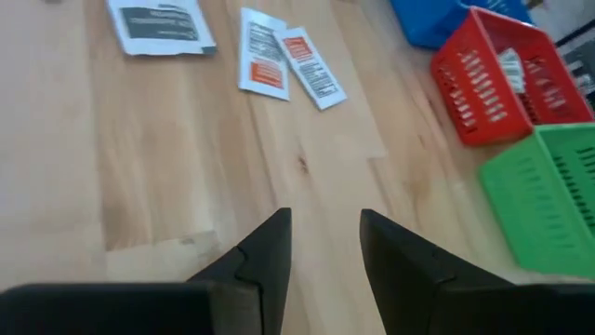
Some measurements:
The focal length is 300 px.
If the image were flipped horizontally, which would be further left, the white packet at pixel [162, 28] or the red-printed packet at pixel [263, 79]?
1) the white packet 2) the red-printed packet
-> 2)
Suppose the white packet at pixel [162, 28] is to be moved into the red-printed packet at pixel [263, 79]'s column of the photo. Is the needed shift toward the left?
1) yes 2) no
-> 2)
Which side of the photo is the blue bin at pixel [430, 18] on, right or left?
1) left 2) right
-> 2)
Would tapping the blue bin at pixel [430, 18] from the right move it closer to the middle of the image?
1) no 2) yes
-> 2)
